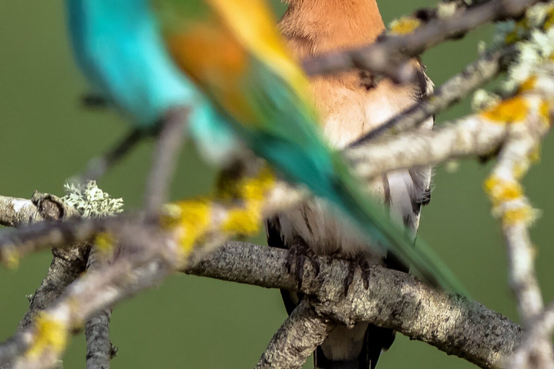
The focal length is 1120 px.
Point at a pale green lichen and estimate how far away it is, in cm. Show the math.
Location: (91, 200)
Endpoints: (63, 189), (122, 210)
Size in pixels = sqrt((122 - 63)^2 + (210 - 189)^2) = 63 px
Physical size ≈ 2.2 cm
Depth = focal length * physical size / size in pixels = 1120 * 2.2 / 63 = 39.1 cm
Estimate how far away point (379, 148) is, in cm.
25.7
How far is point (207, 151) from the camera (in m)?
0.241
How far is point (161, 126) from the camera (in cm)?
23.8
